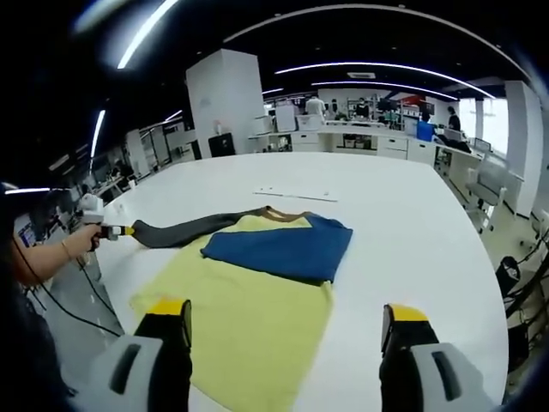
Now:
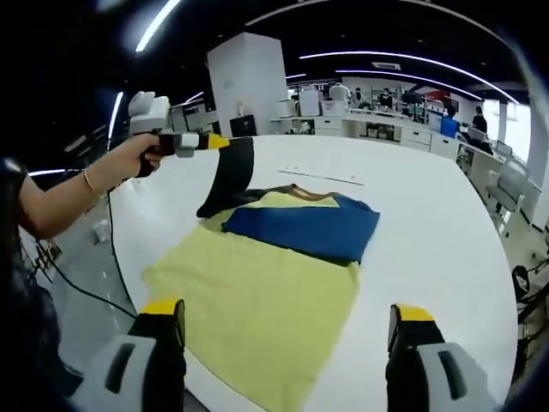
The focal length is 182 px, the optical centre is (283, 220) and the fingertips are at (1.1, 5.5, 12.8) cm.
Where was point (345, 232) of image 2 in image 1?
[318, 252]
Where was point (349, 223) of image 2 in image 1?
[322, 243]
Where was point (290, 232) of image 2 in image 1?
[265, 255]
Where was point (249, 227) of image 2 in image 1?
[226, 252]
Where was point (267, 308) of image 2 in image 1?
[246, 329]
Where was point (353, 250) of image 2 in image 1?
[326, 269]
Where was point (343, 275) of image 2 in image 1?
[317, 294]
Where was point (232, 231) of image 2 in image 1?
[210, 256]
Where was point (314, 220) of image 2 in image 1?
[287, 241]
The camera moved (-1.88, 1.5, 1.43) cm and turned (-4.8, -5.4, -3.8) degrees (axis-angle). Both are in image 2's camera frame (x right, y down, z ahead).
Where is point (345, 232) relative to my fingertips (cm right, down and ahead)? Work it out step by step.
Same point in image 1: (318, 252)
Lens distortion: too large to triangulate
Depth: about 30.9 cm
Right of the camera: about 11.1 cm
Down from the camera: about 2.3 cm
Offset = (right, down, depth) - fingertips = (11.1, 2.3, 30.9) - (1.1, 5.5, 12.8) = (10.0, -3.2, 18.1) cm
Would the fingertips close on that exact spot? no
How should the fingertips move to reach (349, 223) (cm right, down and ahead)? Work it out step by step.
Same point in image 1: (322, 243)
Lens distortion: too large to triangulate
Depth: about 32.8 cm
Right of the camera: about 12.5 cm
Down from the camera: about 0.7 cm
Offset = (right, down, depth) - fingertips = (12.5, 0.7, 32.8) - (1.1, 5.5, 12.8) = (11.4, -4.8, 20.0) cm
Would the fingertips close on that exact spot? no
